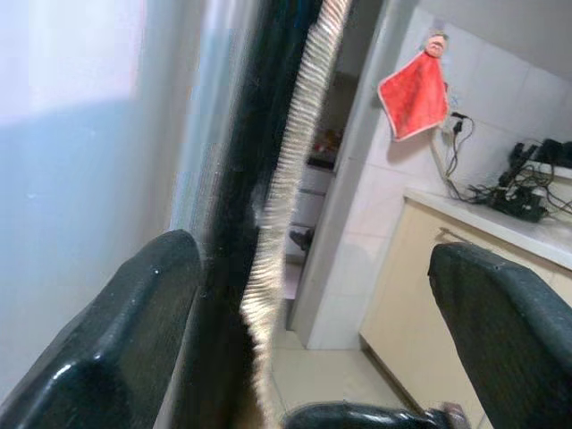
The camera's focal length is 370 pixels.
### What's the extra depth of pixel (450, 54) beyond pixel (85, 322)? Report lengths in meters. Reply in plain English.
Just about 0.943 metres.

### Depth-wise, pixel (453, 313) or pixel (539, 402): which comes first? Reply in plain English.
pixel (539, 402)

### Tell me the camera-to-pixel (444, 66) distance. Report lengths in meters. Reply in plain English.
Estimated at 1.012 metres.

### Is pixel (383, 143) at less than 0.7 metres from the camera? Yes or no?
No.

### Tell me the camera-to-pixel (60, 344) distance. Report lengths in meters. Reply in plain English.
Somewhere near 0.059 metres.

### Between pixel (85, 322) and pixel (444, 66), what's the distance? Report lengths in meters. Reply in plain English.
That's roughly 1.152 metres.

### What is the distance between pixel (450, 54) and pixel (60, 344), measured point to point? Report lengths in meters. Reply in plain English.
I get 1.167 metres.

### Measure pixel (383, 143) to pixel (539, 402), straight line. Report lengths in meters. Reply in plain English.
That's roughly 1.051 metres.

